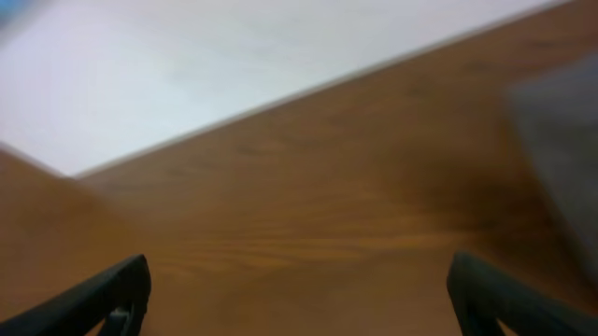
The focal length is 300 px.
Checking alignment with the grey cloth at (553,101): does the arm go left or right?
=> Right
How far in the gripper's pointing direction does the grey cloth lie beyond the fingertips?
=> Roughly 11.3 inches
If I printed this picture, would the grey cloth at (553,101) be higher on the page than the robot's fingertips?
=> Yes
